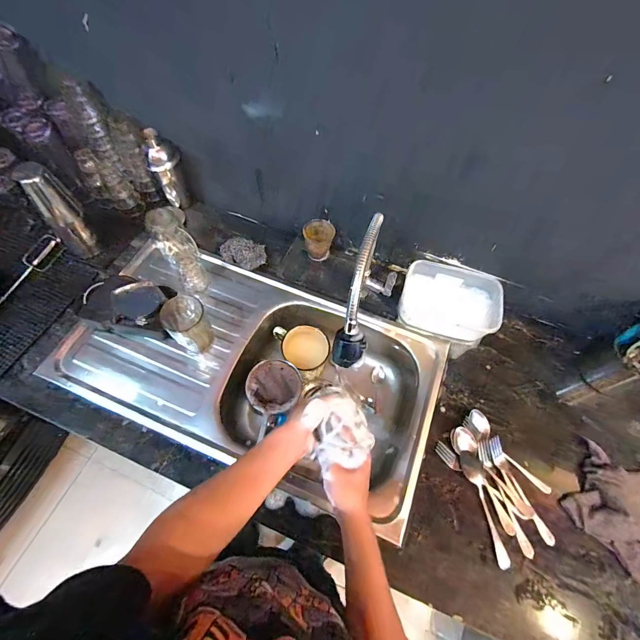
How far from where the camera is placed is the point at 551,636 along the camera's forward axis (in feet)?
1.661

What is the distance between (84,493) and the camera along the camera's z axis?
137.0 cm

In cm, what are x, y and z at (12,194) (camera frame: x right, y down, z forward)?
(-71.0, -28.9, 76.4)

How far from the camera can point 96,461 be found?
1.397 m

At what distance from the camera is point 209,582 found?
0.362m

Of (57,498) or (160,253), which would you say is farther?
(57,498)

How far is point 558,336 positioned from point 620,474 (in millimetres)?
283

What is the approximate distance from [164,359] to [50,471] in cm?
107.5

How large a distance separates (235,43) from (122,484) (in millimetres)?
1668

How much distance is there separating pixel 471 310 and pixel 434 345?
11.7 cm

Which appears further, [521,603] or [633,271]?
[633,271]

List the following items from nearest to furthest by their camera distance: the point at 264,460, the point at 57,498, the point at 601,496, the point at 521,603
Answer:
the point at 264,460
the point at 521,603
the point at 601,496
the point at 57,498

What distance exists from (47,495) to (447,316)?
5.313 ft

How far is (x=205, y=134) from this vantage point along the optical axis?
0.810 m

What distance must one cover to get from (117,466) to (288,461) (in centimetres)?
134.8

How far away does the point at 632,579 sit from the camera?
0.540m

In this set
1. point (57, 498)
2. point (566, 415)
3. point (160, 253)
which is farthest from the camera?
point (57, 498)

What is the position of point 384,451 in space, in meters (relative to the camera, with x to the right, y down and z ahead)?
(0.135, 0.275, 0.691)

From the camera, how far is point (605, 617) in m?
0.523

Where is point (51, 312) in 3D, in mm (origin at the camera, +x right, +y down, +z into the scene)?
(-589, -16, 724)

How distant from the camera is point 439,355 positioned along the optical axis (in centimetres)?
70.5

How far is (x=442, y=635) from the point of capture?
3.878 feet

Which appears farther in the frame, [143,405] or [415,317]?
[415,317]
